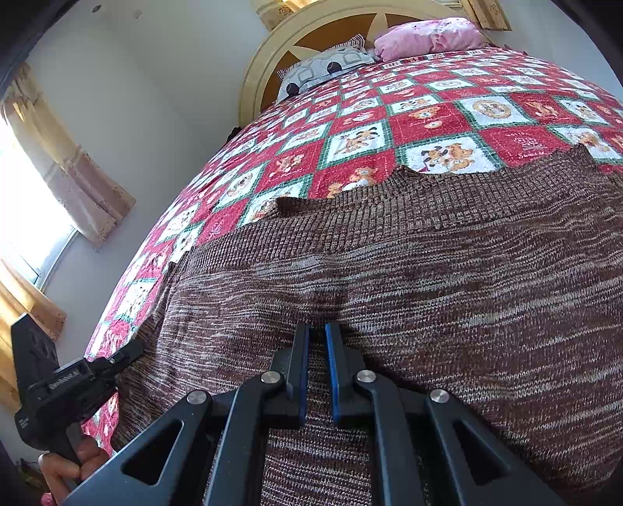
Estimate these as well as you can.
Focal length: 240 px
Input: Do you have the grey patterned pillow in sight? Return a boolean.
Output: True
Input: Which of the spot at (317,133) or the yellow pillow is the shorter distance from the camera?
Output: No yellow pillow visible
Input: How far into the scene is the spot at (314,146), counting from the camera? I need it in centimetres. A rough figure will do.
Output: 31
